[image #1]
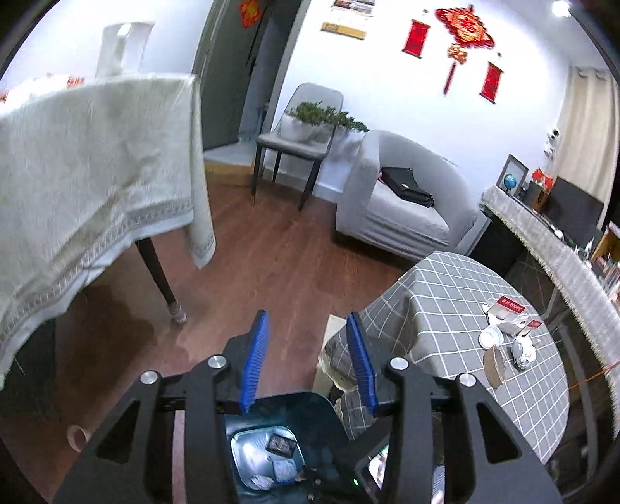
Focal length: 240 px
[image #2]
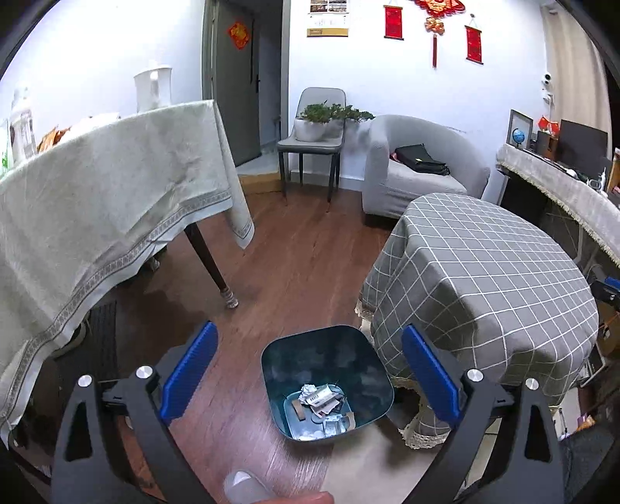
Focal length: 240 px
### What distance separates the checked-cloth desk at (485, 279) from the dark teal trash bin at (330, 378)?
521 millimetres

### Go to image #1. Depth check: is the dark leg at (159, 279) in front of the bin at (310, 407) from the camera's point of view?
nope

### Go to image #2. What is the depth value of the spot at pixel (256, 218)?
1440 millimetres

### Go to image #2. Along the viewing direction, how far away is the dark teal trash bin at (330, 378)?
626 millimetres

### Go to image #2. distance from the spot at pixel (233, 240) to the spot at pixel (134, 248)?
896 millimetres

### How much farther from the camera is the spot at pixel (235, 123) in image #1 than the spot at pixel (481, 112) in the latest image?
1173 millimetres

